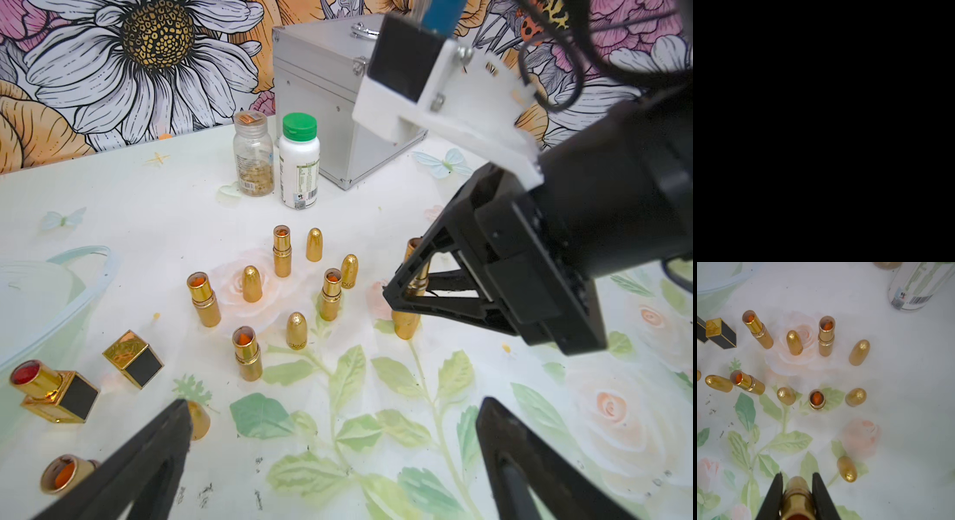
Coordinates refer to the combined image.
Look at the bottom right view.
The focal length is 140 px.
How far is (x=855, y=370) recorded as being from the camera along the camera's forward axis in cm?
20.7

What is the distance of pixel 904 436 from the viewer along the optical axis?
0.644ft

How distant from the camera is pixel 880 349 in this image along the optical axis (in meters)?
0.212

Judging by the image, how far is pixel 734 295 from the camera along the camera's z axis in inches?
8.69

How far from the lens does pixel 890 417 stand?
199 millimetres

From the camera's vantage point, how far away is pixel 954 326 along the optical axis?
0.218m

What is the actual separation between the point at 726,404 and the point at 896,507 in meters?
0.255

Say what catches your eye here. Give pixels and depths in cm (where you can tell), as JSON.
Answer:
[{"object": "gold bullet-shaped cap", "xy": [846, 468]}, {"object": "round gold lipstick", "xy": [797, 498], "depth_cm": 6.8}]

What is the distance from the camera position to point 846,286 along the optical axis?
0.226 metres

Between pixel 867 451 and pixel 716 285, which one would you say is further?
pixel 716 285

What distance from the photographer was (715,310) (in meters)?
0.216

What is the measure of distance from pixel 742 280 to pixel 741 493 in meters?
0.310

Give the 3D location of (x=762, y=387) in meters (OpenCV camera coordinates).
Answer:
(-0.091, -0.004, 0.191)

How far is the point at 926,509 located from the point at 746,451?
229 mm

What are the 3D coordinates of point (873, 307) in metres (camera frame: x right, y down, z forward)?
(0.062, -0.106, 0.221)

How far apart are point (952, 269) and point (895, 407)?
0.133 meters

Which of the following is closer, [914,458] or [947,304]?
[914,458]
